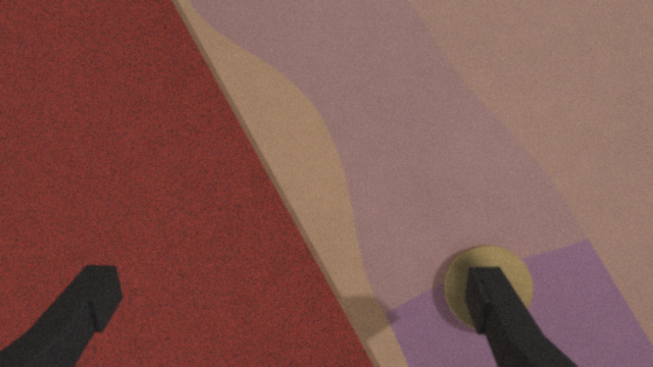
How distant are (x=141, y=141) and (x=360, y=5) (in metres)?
0.751

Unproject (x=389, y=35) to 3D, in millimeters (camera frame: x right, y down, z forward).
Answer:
(19, -44, 154)

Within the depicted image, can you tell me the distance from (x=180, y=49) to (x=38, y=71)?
9.73 inches

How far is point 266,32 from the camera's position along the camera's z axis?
6.26 inches

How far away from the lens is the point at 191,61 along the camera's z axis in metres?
0.833

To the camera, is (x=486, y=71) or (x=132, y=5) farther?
(x=132, y=5)

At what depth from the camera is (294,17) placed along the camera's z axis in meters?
0.158

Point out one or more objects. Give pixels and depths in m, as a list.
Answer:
- coin (485, 258): 0.148 m

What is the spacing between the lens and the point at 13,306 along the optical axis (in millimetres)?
862

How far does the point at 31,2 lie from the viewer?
0.869 m

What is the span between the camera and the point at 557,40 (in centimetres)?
14.9

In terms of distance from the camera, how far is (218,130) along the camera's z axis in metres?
0.825

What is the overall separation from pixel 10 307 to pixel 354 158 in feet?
2.986

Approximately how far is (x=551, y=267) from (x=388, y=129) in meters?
0.061

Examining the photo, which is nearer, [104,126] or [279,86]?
[279,86]

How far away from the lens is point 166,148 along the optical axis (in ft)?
2.740

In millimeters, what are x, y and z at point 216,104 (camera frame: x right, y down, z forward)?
(-174, -125, 826)
